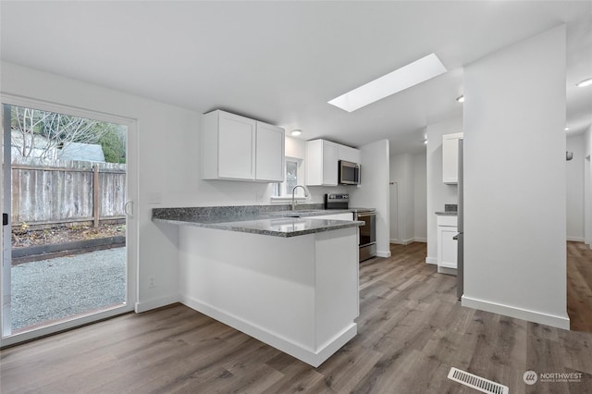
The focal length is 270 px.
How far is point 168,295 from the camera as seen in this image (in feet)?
9.37

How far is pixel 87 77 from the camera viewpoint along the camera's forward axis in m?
2.23

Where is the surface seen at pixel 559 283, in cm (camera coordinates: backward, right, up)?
(-225, 221, -73)

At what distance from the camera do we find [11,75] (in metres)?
1.97

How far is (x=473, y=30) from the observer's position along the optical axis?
2.22 meters

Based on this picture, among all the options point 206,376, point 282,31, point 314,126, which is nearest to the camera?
point 206,376

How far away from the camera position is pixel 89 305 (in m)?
2.43

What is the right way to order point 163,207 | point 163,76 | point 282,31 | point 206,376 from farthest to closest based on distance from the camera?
point 163,207
point 163,76
point 282,31
point 206,376

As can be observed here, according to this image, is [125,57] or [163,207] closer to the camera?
[125,57]

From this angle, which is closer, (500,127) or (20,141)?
(20,141)

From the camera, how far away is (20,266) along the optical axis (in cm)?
209

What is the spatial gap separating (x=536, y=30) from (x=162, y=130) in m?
3.55

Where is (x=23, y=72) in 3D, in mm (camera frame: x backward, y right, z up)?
(-2018, -2051, 937)

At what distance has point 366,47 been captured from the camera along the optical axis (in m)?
2.25

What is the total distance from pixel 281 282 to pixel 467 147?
90.9 inches

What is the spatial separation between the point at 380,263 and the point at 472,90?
294cm

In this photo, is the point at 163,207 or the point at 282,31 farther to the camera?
the point at 163,207

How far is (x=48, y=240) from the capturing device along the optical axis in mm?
2215

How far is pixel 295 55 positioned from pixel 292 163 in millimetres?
2500

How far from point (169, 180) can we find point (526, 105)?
349cm

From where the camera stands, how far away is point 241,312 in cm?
225

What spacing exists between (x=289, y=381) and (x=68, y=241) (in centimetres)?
218

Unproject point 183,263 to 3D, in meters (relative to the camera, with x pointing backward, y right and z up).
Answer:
(-2.88, -1.21, -0.71)
